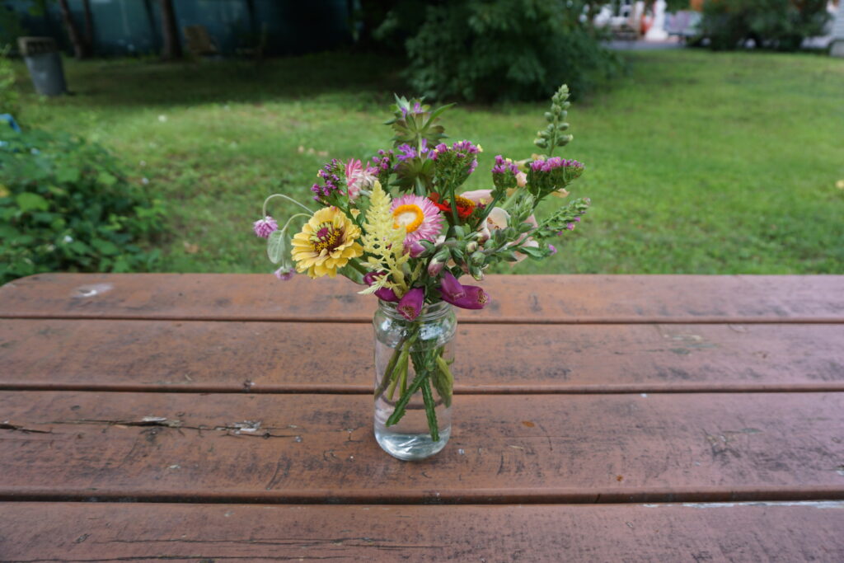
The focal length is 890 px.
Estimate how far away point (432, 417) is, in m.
0.836
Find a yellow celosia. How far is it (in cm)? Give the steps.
Pixel: (384, 244)
Edge pixels: (376, 181), (396, 294)
Span in the image = sqrt((396 - 376)^2 + (294 - 181)^2) = 115 px
Actual span ≈ 9.5 cm
Depth = focal length * actual span / span in the image = 890 * 9.5 / 115 = 73.5 cm
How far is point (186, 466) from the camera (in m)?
0.853
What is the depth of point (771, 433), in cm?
90.9
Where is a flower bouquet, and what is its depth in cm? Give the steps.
Pixel: (424, 250)
Edge pixels: (376, 434), (560, 88)
Span in the image = sqrt((560 - 376)^2 + (434 - 88)^2) = 392 px
Actual span ≈ 34.5 cm
Depth = focal length * actual span / span in the image = 890 * 34.5 / 392 = 78.3 cm
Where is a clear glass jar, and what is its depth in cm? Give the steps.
Pixel: (414, 379)
Edge pixels: (410, 458), (425, 307)
Span in the image = sqrt((425 - 410)^2 + (458 - 307)^2) = 152 px
Actual span ≈ 14.3 cm
Depth = focal length * actual span / span in the image = 890 * 14.3 / 152 = 83.7 cm
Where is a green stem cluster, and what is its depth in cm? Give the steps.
Pixel: (421, 381)
Edge pixels: (410, 325), (432, 438)
Span in the image = sqrt((432 - 410)^2 + (438 - 325)^2) = 115 px
Actual span ≈ 10.8 cm
Depth = focal length * actual span / span in the image = 890 * 10.8 / 115 = 83.6 cm
